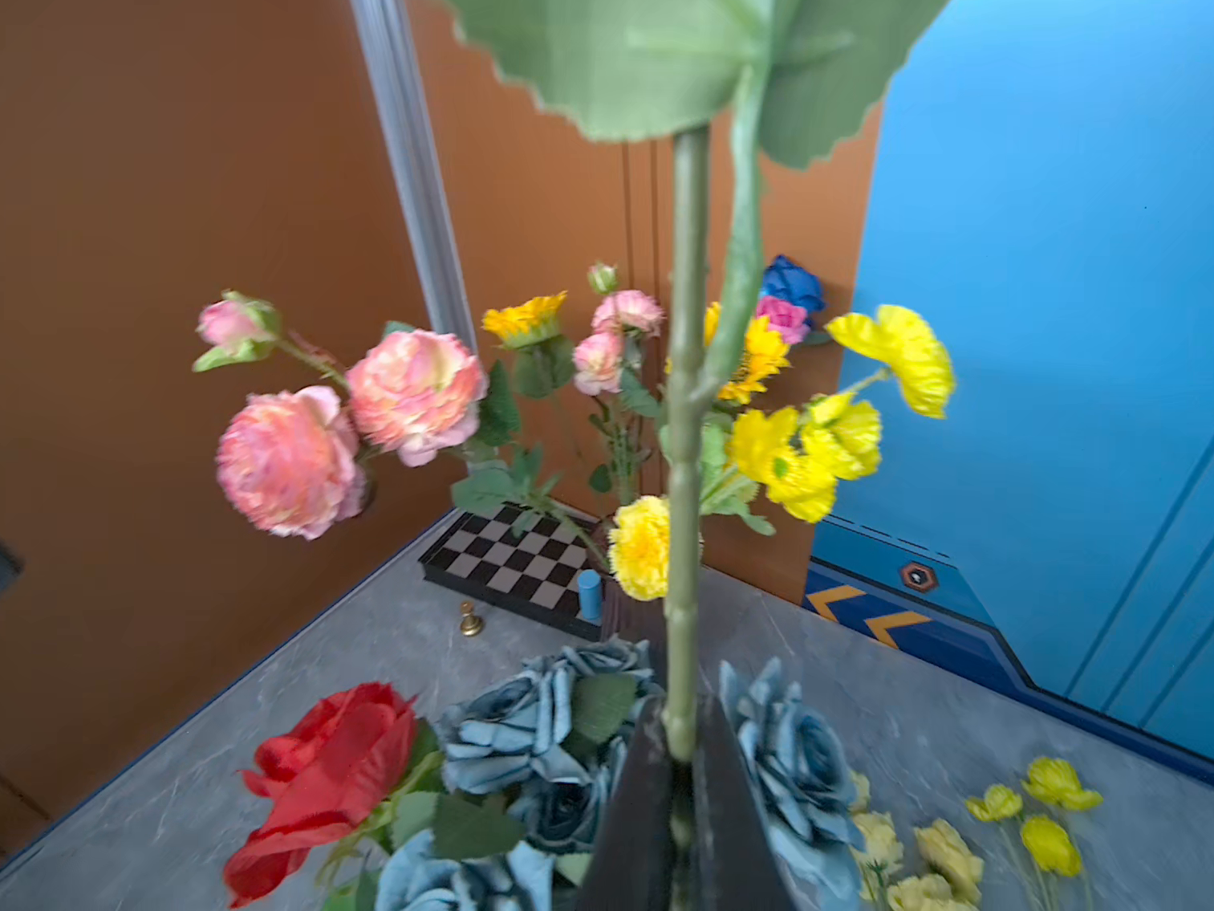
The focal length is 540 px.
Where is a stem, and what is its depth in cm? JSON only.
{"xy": [691, 143], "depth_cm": 6.5}
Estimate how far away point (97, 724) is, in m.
0.60
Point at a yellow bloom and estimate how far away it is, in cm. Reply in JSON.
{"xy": [894, 337], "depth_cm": 28.1}
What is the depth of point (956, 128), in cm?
46.4
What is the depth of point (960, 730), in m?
0.63
